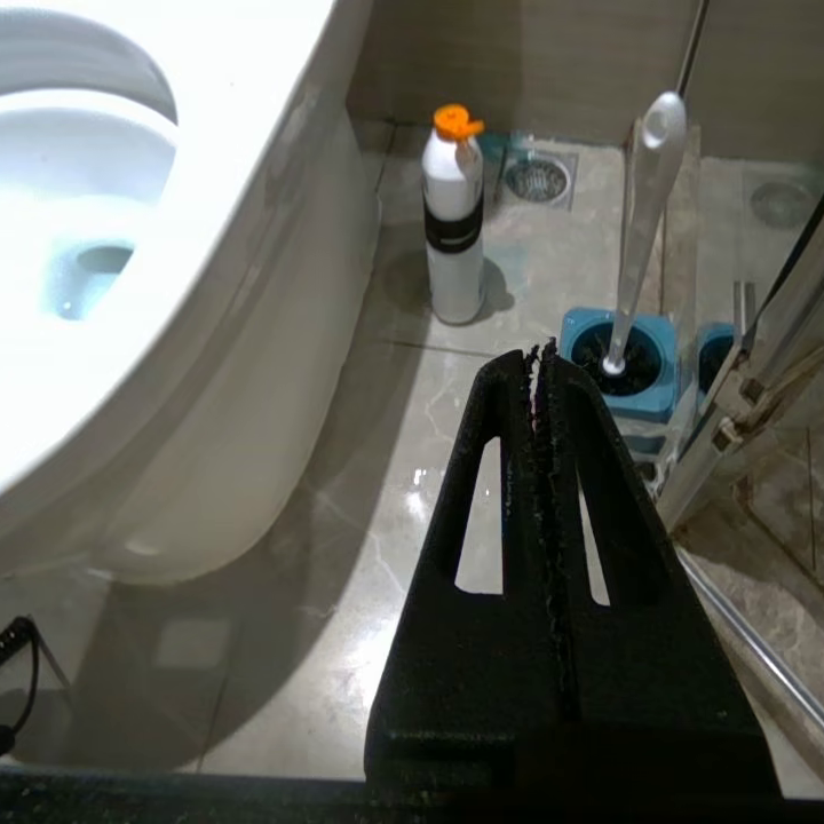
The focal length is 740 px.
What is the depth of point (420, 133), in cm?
102.7
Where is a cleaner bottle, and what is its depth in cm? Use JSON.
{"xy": [454, 216], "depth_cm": 71.2}
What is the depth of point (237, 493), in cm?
67.8
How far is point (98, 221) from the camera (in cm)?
61.6
